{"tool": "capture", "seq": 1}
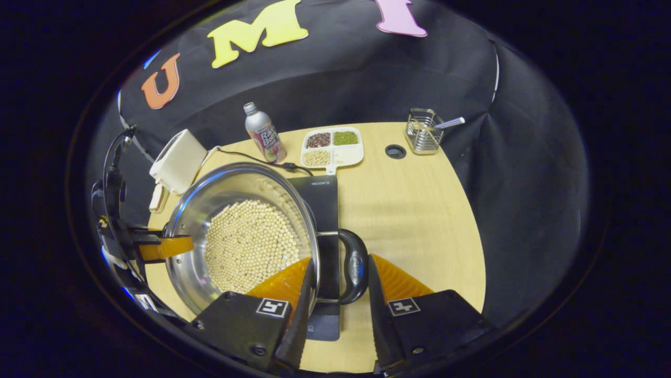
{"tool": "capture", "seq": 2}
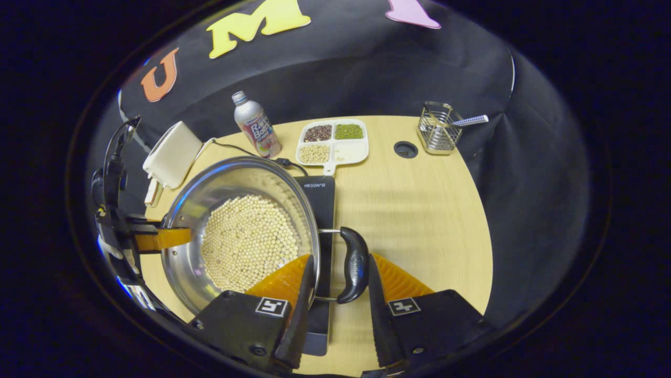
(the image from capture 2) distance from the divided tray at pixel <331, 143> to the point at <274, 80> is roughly 32.1 centimeters
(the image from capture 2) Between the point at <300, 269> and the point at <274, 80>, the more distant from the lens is the point at <274, 80>.
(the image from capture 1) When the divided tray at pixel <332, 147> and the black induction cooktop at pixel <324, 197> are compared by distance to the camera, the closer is the black induction cooktop.
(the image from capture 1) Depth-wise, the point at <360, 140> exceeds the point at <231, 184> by 19.8 centimeters.
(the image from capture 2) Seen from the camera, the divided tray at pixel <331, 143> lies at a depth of 35.6 centimeters.
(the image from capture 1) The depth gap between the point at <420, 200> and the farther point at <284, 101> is 17.4 centimeters.
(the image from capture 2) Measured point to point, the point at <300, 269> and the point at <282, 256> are 8.6 centimeters apart.
